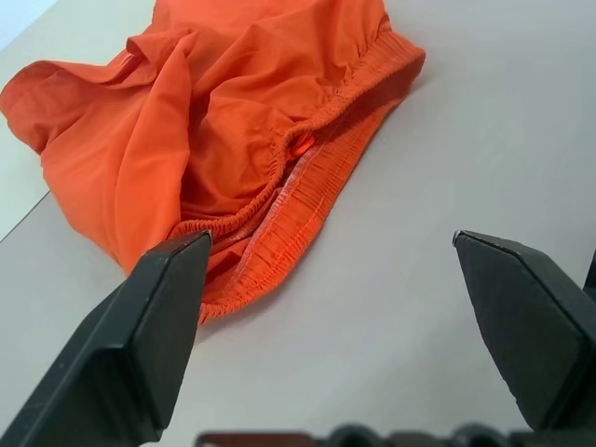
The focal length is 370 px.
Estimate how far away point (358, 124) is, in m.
0.226
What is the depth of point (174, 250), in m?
0.080
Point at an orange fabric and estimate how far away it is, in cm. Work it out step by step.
Position in the image: (235, 115)
Endpoints: (72, 226), (389, 28)
Apparent size = sqrt((389 - 72)**2 + (226 - 28)**2) = 374 px
Physical size ~ 24.6 cm
Distance from the camera = focal length * physical size / apparent size = 370 * 24.6 / 374 = 24.3 cm
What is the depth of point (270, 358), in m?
0.181
